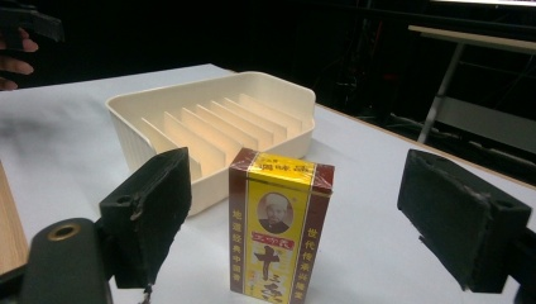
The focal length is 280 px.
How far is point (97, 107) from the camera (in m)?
0.50
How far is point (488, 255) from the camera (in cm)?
6.4
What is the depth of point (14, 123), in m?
0.42
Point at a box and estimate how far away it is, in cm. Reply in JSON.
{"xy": [280, 185], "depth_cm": 15.4}
